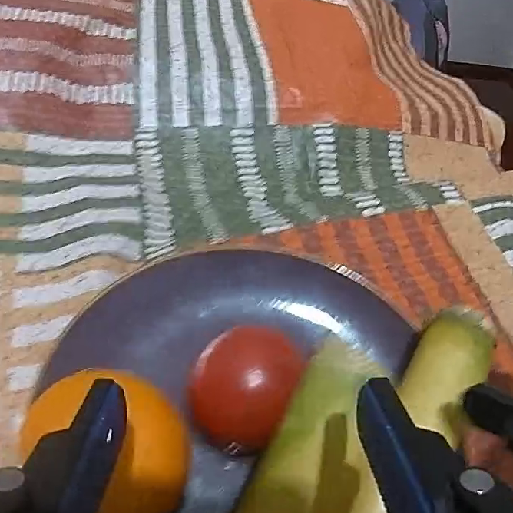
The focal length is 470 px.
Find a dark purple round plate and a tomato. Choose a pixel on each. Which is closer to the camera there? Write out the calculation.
Dark purple round plate: pixel (150, 324), depth ≈ 21.3 cm
Tomato: pixel (244, 380), depth ≈ 17.2 cm
Depths: 17.2 < 21.3
Answer: tomato
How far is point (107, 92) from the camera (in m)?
0.328
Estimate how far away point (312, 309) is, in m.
0.230
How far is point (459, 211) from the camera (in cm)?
30.2
